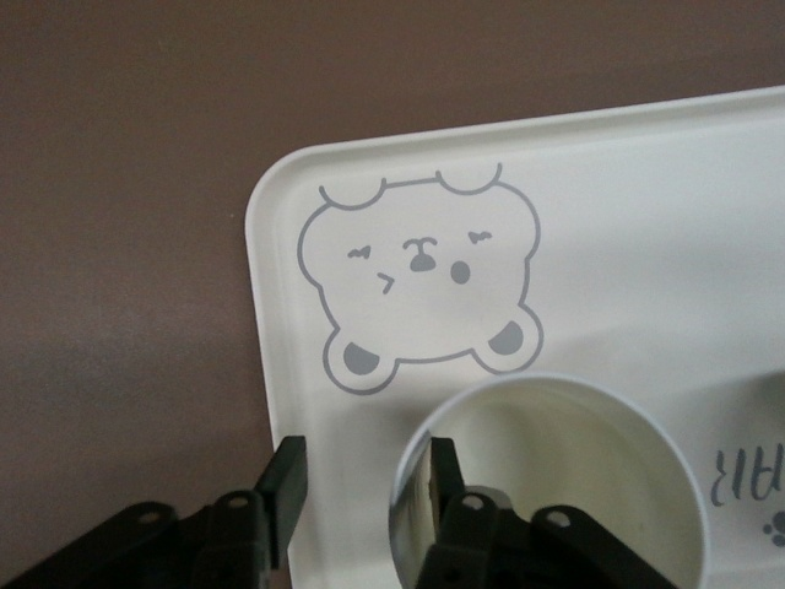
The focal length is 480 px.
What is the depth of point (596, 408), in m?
0.173
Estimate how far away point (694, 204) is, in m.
0.204
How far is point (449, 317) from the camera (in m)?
0.204
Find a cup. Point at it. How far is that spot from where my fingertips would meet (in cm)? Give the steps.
Where the fingertips would meet: pixel (366, 479), depth ≈ 16.4 cm
Cup: pixel (543, 438), depth ≈ 19.2 cm
Ahead = object depth − fingertip depth = 19.2 − 16.4 = 2.8 cm
Right of the fingertips ≈ 7.0 cm
Down from the fingertips ≈ -0.6 cm
Total distance = √(ahead² + right² + down²) = √(2.8² + 7.0² + (-0.6)²) = 7.6 cm
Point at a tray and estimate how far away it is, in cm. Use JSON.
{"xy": [604, 246], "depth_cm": 20.4}
